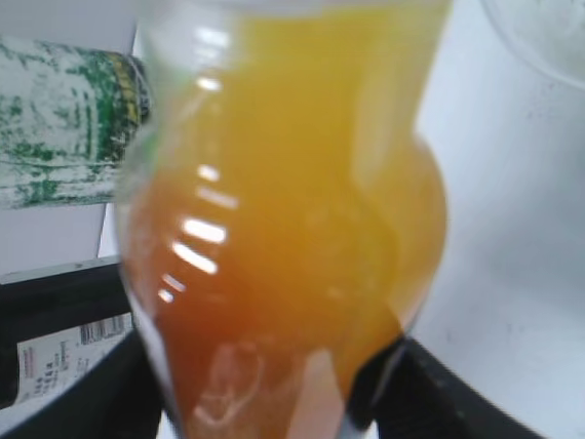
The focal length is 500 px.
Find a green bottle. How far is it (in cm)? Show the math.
Pixel: (32, 117)
Edges: (39, 41), (39, 204)
Span in the image = 204 - 41 = 163 px
Physical span ≈ 5.4 cm
Distance = focal length · physical span / span in the image = 500 · 5.4 / 163 = 16.6 cm
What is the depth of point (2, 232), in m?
0.385
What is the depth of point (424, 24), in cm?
20.9
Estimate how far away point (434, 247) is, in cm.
21.2
